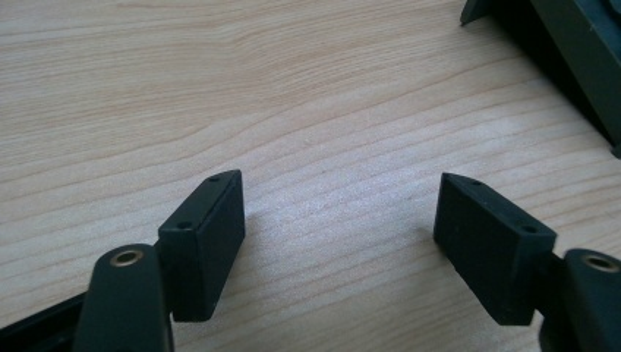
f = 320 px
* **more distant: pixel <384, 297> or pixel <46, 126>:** Pixel <46, 126>
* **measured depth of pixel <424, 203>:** 117 millimetres
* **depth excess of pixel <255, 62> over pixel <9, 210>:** 37 millimetres
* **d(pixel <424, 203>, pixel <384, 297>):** 37 millimetres
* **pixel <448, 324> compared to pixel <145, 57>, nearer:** Pixel <448, 324>
